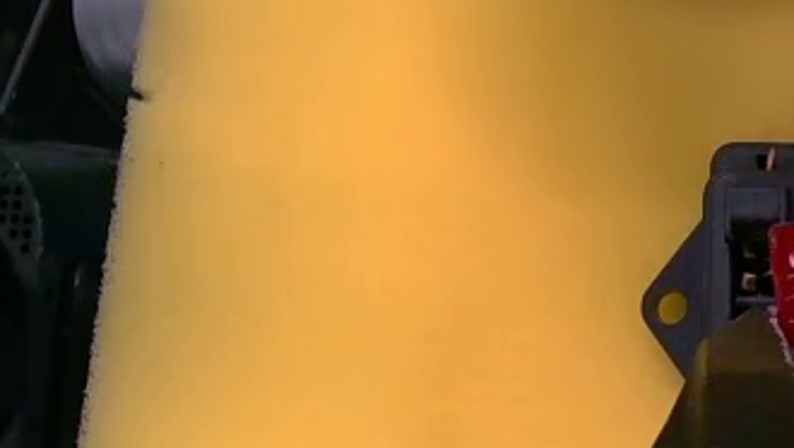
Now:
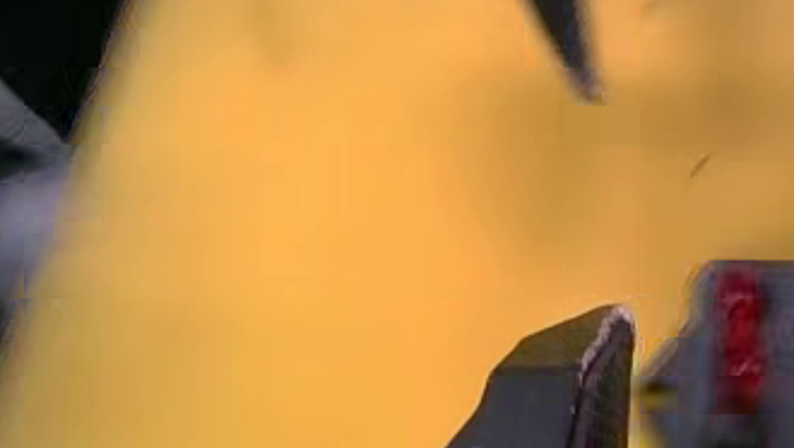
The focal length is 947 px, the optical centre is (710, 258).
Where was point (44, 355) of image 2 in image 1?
[146, 224]
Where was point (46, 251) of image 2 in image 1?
[130, 102]
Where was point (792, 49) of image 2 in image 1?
out of view
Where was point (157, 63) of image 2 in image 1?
out of view
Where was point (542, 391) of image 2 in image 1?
on the gripper
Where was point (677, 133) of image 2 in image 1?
out of view
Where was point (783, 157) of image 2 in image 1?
out of view
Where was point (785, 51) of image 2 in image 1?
out of view
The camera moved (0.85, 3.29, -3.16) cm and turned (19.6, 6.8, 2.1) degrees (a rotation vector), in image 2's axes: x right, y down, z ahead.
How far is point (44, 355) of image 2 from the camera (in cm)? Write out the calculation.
In image 1: (146, 224)
Lens distortion: too large to triangulate
Estimated depth ≈ 17.4 cm
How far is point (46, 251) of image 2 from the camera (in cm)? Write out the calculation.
In image 1: (130, 102)
Lens distortion: small
Without the rotation = (130, 102) rotated by (-19.6, -6.8, -2.1) degrees = (-42, 456)
Parallax in y = 456 - 251 = 205 px
Pixels from centre = 456 - 258 = 198 px
Depth = (focal length · move down - pixels from centre · move ahead) / parallax = (947 · 3.29 - 198 · (-3.16)) / 205 = (3115.63 - (-625.68)) / 205 = 3741.31 / 205 = 18.3 cm
